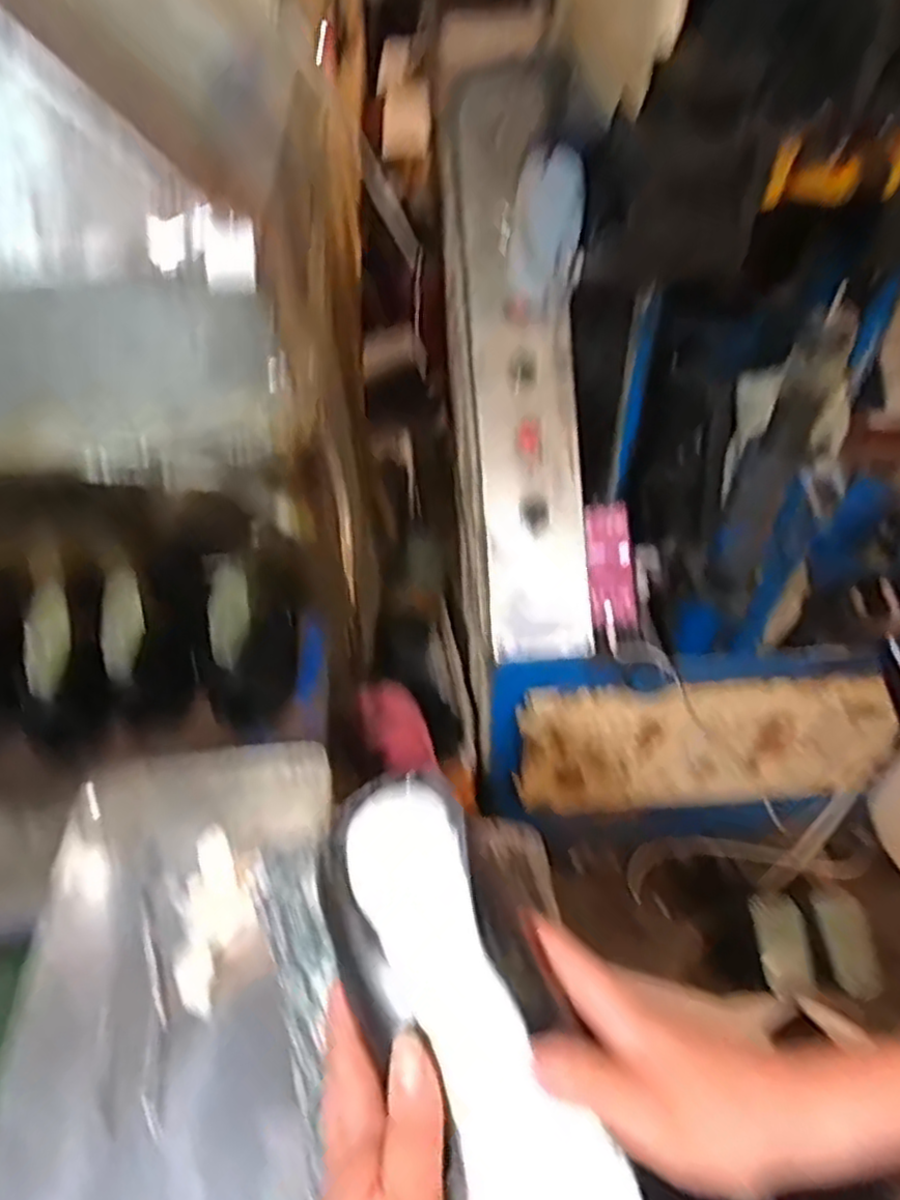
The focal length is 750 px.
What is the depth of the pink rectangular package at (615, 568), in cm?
98.8
